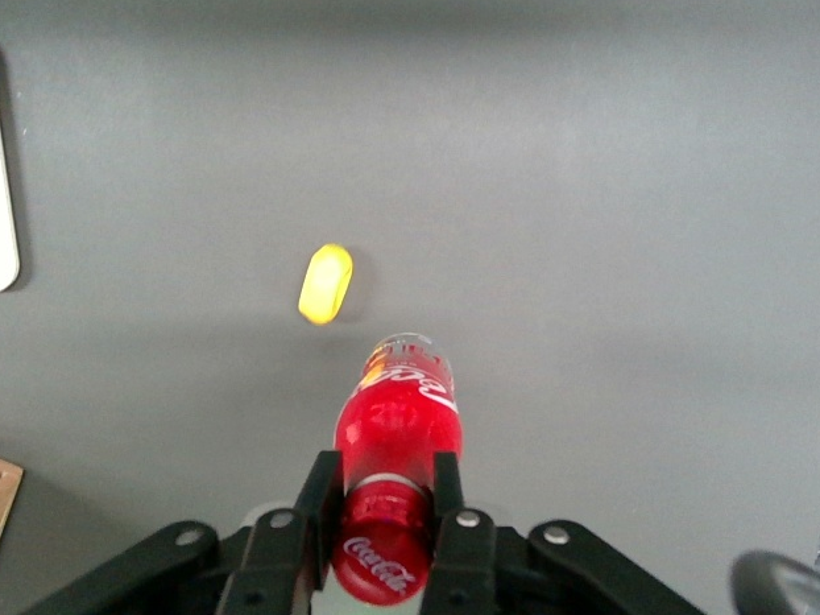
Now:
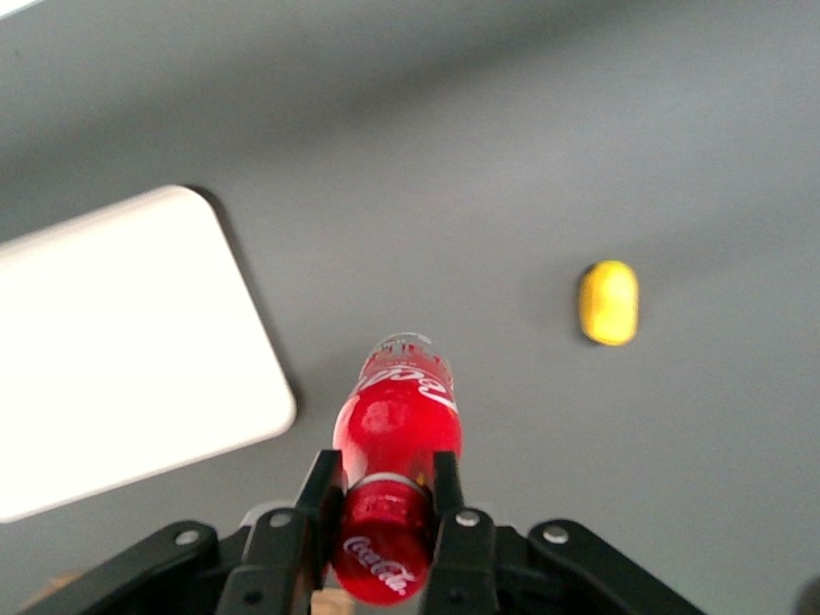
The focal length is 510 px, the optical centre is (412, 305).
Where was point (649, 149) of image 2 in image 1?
[405, 164]
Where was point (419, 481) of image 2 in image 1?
moved
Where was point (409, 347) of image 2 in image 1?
moved
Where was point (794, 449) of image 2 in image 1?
[465, 483]
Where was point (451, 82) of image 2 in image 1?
[246, 34]
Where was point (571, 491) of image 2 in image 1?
[255, 448]
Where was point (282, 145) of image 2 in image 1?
[77, 29]
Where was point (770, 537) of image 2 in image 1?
hidden
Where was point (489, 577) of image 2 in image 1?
on the gripper
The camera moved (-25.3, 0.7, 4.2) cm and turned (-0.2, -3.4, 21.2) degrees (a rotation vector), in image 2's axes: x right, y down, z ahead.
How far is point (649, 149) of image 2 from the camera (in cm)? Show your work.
In image 1: (405, 164)
Lens distortion: small
Corrected for the turn = (405, 164) rotated by (0.2, 3.4, -21.2) degrees = (384, 169)
Parallax in x = 384 - 649 = -265 px
Pixels from centre = 384 - 412 = -28 px
Depth = (focal length * move right - pixels from centre * move ahead) / parallax = (510 * (-25.3) - (-28) * 4.2) / (-265) = (-12903 - (-117.6)) / (-265) = -12785.4 / (-265) = 48.2 cm
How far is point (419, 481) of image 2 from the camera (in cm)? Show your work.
In image 1: it moved, so can't triangulate
Estimated depth: about 15.1 cm
